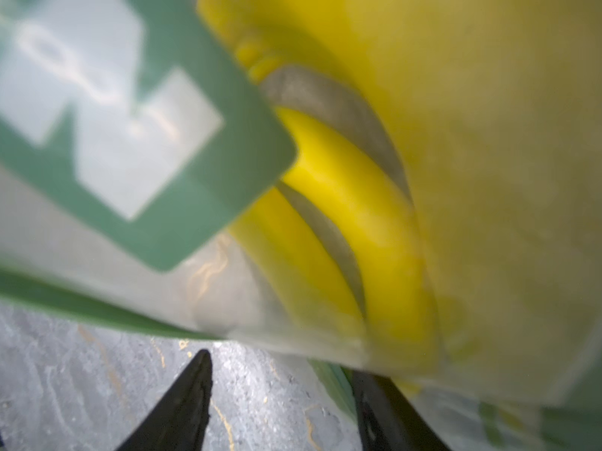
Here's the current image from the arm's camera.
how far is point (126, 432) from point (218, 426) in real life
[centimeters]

5.1 centimeters

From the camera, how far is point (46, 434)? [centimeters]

13.2 centimeters

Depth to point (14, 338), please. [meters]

0.133 meters

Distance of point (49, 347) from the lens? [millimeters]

132 millimeters

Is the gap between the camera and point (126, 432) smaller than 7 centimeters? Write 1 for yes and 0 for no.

0

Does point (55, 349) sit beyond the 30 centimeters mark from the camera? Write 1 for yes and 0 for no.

0

